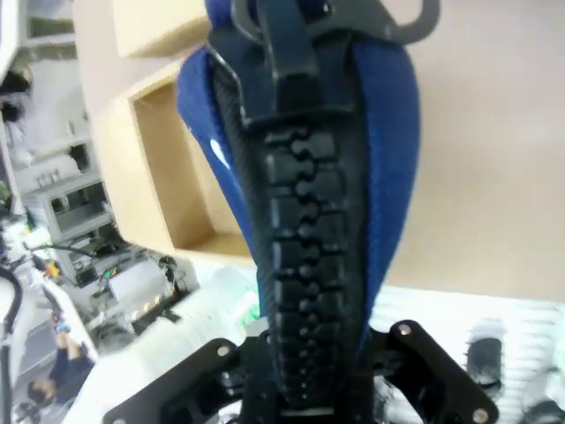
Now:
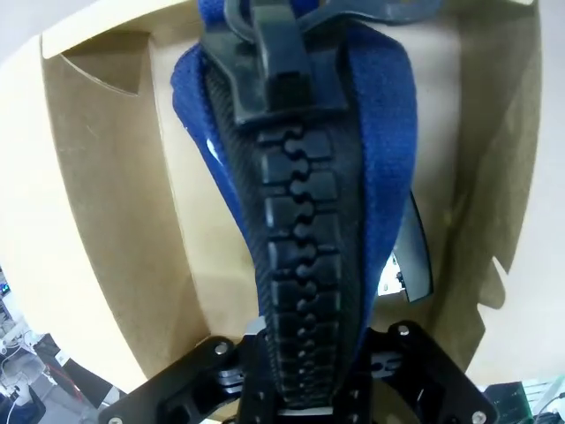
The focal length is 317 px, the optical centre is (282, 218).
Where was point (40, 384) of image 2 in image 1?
hidden
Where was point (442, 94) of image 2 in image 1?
hidden
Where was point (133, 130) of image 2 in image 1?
[173, 123]
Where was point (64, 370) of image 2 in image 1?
hidden
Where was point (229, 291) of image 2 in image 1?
[219, 200]
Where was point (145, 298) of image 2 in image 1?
[174, 192]
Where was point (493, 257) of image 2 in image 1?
hidden
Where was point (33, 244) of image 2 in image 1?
[131, 171]
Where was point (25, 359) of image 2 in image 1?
[121, 333]
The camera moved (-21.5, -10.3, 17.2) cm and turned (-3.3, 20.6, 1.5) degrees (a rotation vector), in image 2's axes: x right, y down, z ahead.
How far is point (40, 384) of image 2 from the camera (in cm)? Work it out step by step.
Same point in image 1: hidden, so can't triangulate
Depth by eye ≈ 157.5 cm
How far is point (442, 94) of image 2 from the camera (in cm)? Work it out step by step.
Same point in image 1: hidden, so can't triangulate
Depth by eye ≈ 14.6 cm
